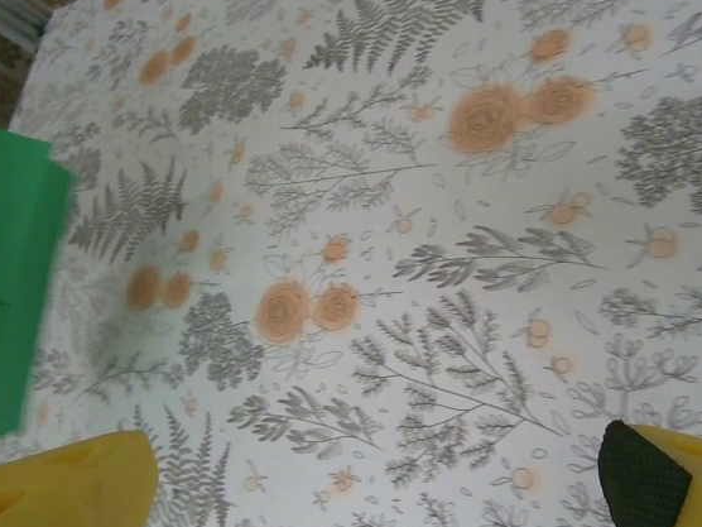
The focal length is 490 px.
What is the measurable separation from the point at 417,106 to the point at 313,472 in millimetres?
230

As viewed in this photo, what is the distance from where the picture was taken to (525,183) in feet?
0.861

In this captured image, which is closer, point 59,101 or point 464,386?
point 464,386

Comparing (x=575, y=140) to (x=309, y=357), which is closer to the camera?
(x=575, y=140)

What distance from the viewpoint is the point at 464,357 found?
0.252 metres

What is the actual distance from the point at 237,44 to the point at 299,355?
291mm

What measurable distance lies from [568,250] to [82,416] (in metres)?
0.378

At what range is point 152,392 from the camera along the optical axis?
364mm

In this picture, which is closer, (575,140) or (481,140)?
(575,140)

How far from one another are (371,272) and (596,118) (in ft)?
0.490

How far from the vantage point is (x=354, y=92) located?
34.8 centimetres

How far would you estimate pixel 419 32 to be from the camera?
333mm

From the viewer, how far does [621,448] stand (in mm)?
85

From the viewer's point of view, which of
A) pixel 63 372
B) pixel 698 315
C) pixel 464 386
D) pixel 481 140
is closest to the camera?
pixel 698 315

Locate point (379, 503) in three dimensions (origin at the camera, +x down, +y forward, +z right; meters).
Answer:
(0.123, 0.252, 0.015)

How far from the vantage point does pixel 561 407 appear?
221mm

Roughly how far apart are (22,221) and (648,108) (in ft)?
1.077

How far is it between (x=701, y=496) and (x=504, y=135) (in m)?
0.240

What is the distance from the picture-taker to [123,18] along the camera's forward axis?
1.871 feet

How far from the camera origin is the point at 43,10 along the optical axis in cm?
71.6

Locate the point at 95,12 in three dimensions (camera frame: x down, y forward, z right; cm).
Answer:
(-31.0, 61.6, -31.5)

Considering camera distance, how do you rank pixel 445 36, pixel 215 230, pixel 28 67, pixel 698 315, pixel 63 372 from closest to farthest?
1. pixel 698 315
2. pixel 445 36
3. pixel 215 230
4. pixel 63 372
5. pixel 28 67

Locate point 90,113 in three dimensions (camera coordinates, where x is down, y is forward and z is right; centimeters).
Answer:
(-16.3, 54.3, -28.2)
